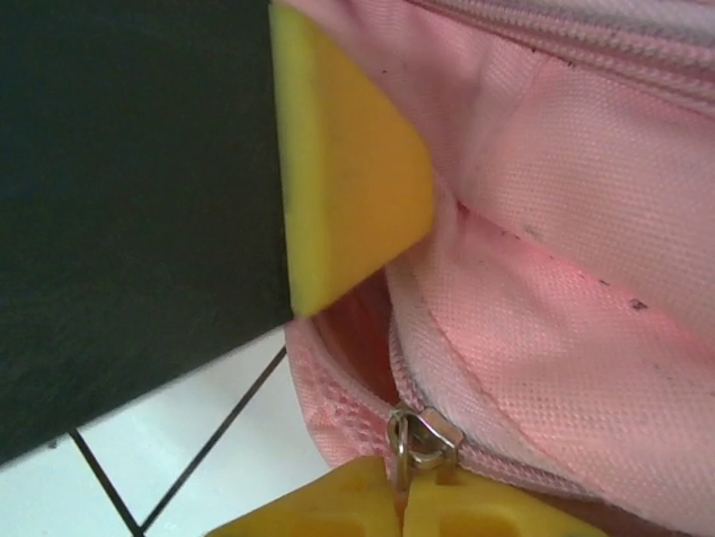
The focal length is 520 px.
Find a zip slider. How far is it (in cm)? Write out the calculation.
Pixel: (425, 440)
Endpoints: (393, 450), (460, 441)
Size in pixels = √((460 − 393)² + (450 − 441)²) = 68 px
Actual size ≈ 1.1 cm
Distance from the camera = focal length × actual size / size in pixels = 520 × 1.1 / 68 = 8.4 cm
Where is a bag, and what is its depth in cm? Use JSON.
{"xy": [597, 311], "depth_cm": 7.9}
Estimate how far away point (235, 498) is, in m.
0.191
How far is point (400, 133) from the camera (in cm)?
7.7
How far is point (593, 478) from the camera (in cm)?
6.9
